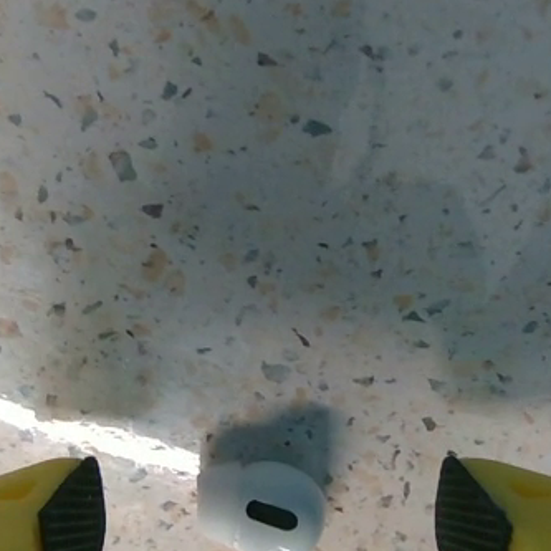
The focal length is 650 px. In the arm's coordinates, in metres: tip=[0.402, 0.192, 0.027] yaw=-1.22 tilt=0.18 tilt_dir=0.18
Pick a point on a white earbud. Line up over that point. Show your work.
White earbud: at (262, 510)
Where the gripper would land: (266, 449)
Offset right in the picture ~ -0.001 m
Offset up in the picture ~ -0.006 m
Picture right, in the arm's axes = (cos(yaw), sin(yaw)) = (cos(-1.22), sin(-1.22)) = (0.344, -0.939)
Picture up, in the arm's axes = (-sin(yaw), cos(yaw)) = (0.939, 0.344)
Move = offset right * picture right + offset up * picture up = -0.001 * (0.344, -0.939) + (-0.006) * (0.939, 0.344) = (-0.006, -0.001) m
New position = tip + move = (0.402, 0.192) + (-0.006, -0.001) = (0.396, 0.191) m
Length of the move = sqrt((-0.006)**2 + (-0.001)**2) = 0.006 m
Lined up before the move (within 0.02 m)? 0.006 < 0.02, so yes
